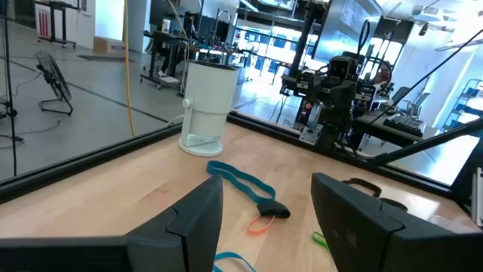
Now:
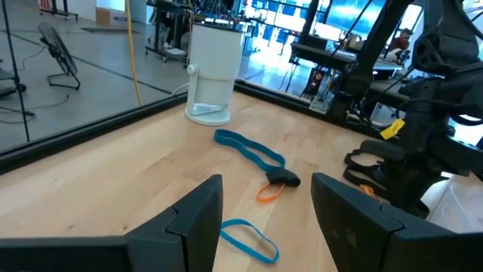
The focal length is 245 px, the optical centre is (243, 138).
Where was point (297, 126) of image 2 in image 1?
[287, 157]
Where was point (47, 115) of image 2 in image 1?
[37, 140]
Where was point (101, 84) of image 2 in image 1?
[94, 110]
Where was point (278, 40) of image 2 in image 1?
[269, 70]
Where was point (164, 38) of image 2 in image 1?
[159, 67]
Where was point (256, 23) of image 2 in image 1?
[249, 54]
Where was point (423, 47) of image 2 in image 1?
moved
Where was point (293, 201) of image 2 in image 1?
[283, 233]
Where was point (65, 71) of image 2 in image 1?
[58, 97]
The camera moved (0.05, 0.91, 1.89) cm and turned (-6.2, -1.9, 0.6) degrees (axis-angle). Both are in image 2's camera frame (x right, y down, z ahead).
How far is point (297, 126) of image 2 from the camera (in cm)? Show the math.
In image 1: (287, 157)
Lens distortion: small
Without the rotation = (287, 157) rotated by (6.2, 1.9, -0.6) degrees = (295, 130)
Disparity in y = 130 - 126 = 4 px, too small to triangulate
Estimated depth ≈ 63.7 cm
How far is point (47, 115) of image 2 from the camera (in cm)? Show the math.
In image 1: (37, 140)
Lens distortion: small
Without the rotation = (37, 140) rotated by (6.2, 1.9, -0.6) degrees = (50, 116)
Disparity in x = 50 - 47 = 3 px, too small to triangulate
Estimated depth ≈ 193.7 cm
